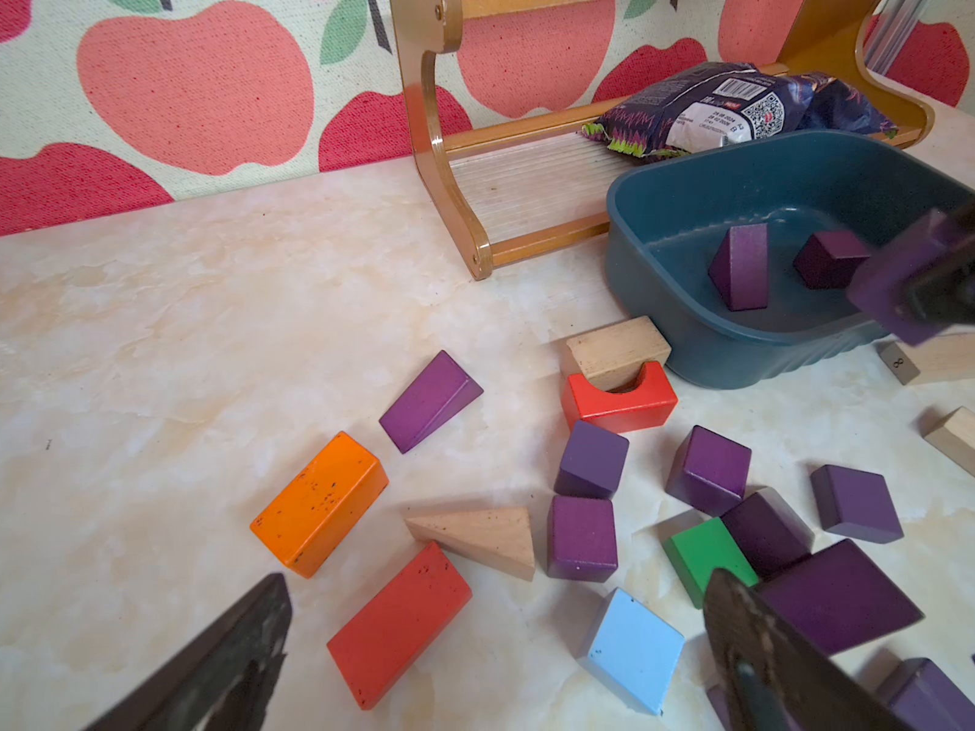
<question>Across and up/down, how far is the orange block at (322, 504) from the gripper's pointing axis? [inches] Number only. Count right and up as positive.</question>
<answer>-3.2, -2.4</answer>
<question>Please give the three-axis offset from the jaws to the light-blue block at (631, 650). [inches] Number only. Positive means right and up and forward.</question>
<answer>+2.2, -3.3, +1.3</answer>
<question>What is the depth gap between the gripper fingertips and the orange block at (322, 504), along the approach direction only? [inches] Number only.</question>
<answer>3.4</answer>
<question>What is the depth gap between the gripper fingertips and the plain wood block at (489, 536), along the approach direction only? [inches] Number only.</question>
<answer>2.8</answer>
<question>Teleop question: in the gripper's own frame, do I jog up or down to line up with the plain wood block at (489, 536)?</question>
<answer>down</answer>
